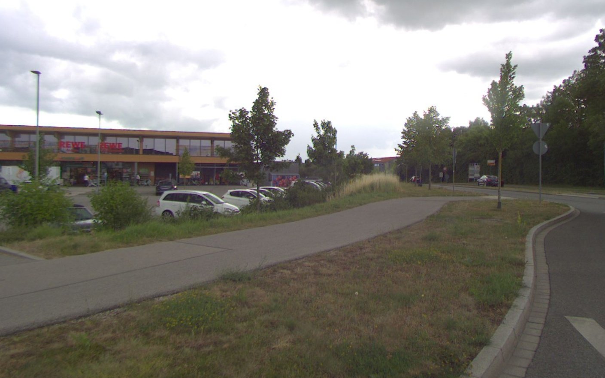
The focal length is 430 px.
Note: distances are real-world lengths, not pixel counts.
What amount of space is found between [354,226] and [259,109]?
10.1 m

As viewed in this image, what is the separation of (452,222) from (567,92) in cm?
5297

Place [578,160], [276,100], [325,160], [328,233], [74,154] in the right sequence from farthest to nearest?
[74,154] → [578,160] → [325,160] → [276,100] → [328,233]

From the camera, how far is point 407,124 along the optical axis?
125ft

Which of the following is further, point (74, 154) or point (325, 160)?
point (74, 154)

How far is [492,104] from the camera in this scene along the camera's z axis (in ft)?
47.7

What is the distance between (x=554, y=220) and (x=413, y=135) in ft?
68.7

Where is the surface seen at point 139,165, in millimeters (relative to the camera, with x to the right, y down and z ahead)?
(-23867, -3355, 63924)

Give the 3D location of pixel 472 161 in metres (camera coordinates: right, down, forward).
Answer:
(29.93, -4.60, 73.29)

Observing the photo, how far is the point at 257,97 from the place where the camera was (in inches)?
748

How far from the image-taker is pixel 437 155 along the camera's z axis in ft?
104

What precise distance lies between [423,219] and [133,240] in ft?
23.7

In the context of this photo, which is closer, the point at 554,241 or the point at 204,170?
the point at 554,241

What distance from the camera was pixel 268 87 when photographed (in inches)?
748

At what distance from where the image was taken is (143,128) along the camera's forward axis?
6554cm

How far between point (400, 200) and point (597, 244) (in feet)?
37.2

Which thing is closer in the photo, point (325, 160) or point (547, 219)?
point (547, 219)

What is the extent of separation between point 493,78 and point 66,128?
63.5 meters

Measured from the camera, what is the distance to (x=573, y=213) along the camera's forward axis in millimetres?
13171

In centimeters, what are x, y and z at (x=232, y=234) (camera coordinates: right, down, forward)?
(-146, 90, 910)

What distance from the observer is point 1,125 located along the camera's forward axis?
6070cm

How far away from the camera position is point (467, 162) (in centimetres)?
7711

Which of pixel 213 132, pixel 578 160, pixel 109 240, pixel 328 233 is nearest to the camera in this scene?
pixel 109 240
